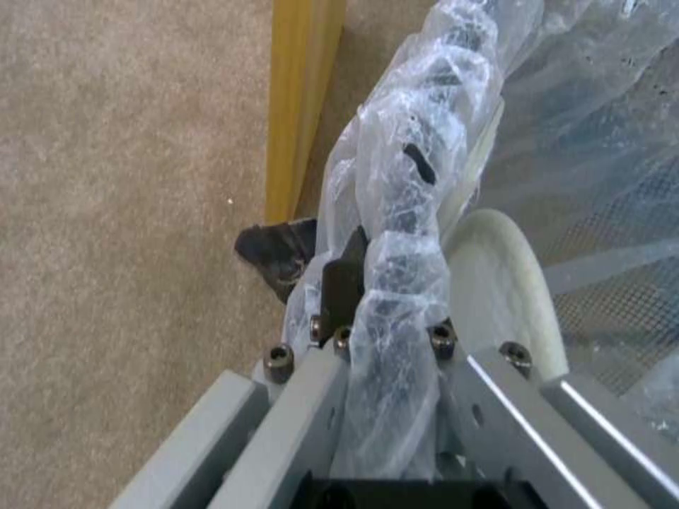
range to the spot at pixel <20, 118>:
40.3cm
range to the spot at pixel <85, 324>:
33.8cm
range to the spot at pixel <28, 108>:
41.0cm
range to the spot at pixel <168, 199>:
40.5cm
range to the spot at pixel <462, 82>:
13.2cm
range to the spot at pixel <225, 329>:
36.5cm
